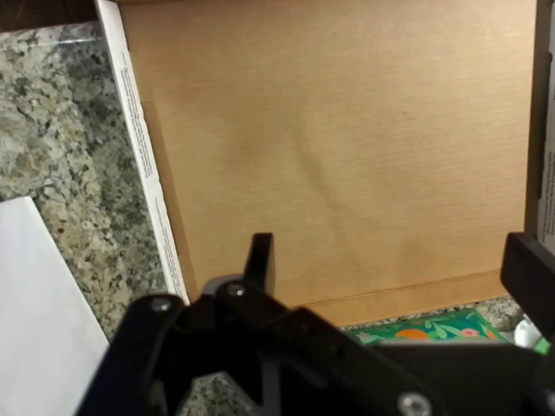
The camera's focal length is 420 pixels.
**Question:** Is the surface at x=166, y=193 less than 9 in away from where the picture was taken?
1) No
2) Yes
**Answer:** 1

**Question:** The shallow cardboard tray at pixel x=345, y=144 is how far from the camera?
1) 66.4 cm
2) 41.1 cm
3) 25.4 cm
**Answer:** 2

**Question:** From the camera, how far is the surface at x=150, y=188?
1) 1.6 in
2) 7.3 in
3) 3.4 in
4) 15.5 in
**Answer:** 4

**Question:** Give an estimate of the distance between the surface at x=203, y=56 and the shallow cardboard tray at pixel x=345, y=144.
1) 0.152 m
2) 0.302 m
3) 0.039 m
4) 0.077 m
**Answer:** 1

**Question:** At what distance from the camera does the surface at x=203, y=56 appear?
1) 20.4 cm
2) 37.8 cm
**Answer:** 2

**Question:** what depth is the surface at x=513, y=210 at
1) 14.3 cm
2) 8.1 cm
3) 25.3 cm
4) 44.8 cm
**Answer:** 4

